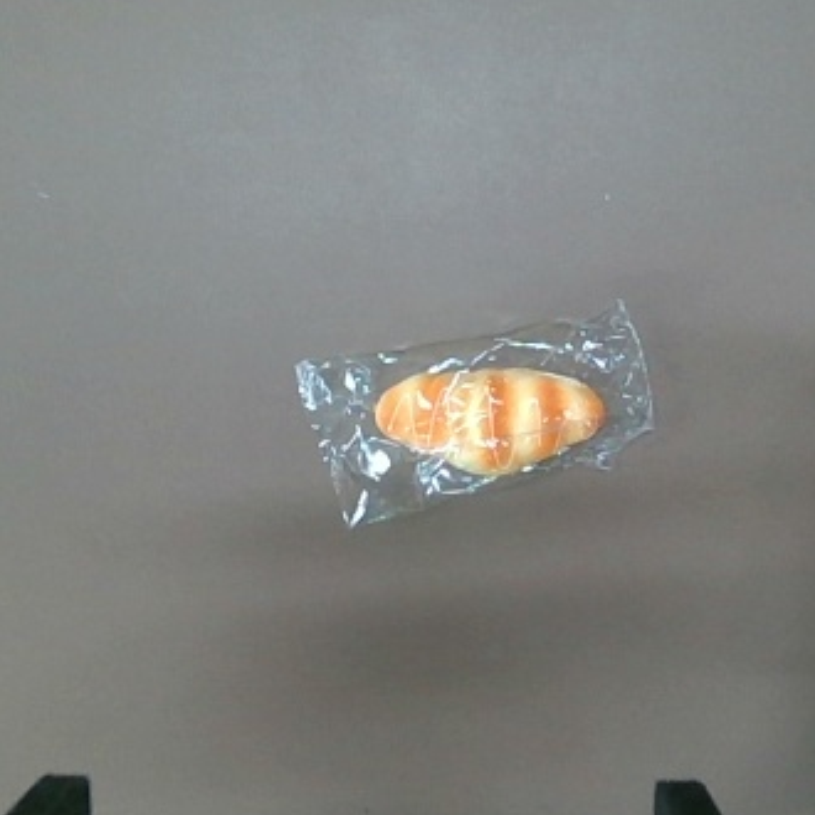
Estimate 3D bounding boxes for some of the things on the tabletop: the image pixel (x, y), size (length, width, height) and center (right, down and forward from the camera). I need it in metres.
plastic wrapped bread: [411, 428], [0.202, 0.101, 0.021], [0.044, 0.003, 0.569] m

